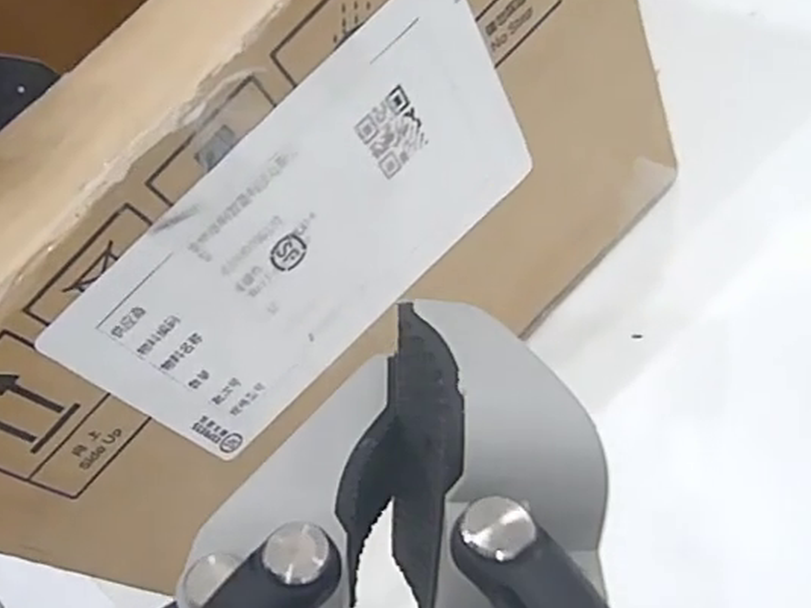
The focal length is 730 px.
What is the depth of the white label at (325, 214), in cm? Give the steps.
Actual size ~ 12.6 cm
Endpoints: (129, 404), (489, 56)
Apparent size = sqrt((489 - 129)**2 + (404 - 56)**2) = 501 px
Depth = focal length * actual size / apparent size = 730 * 12.6 / 501 = 18.4 cm
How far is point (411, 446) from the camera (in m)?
0.12
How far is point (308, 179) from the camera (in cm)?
17.3
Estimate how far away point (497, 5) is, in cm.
17.6
